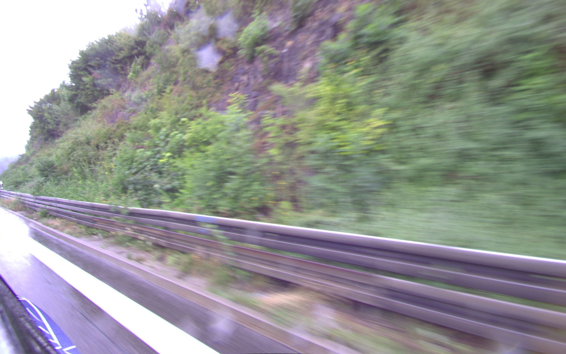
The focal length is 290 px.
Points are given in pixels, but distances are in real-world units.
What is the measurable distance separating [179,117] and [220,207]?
22.8 ft

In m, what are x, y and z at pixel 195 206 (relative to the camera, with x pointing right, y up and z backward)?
(-2.03, -0.73, -7.21)

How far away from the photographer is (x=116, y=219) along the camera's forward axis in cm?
760

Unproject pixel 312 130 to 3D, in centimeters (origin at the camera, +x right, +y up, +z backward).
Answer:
(89, 115, -768)

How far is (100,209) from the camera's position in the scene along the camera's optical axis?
7693mm

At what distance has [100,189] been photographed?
12.5 m

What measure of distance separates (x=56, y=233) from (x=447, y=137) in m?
9.50

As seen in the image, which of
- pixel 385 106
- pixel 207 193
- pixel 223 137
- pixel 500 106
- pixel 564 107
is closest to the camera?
pixel 564 107

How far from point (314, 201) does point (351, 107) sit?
206 cm

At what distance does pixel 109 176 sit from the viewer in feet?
47.4

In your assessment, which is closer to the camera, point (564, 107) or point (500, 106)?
point (564, 107)

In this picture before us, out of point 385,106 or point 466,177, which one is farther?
point 385,106

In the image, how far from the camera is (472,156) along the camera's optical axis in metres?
4.60

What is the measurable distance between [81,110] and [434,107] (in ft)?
144

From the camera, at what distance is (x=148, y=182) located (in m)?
9.16

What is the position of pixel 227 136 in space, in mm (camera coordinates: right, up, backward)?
(-1482, 1109, -8580)

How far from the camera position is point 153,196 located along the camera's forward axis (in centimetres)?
1025

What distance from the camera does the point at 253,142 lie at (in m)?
7.30

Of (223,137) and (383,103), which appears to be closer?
(383,103)

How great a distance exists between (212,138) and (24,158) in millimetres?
75968

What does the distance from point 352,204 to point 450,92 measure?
2668 millimetres

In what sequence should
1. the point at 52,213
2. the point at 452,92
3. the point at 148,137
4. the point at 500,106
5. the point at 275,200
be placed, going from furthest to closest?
1. the point at 148,137
2. the point at 52,213
3. the point at 275,200
4. the point at 452,92
5. the point at 500,106

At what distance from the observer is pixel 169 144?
38.3ft
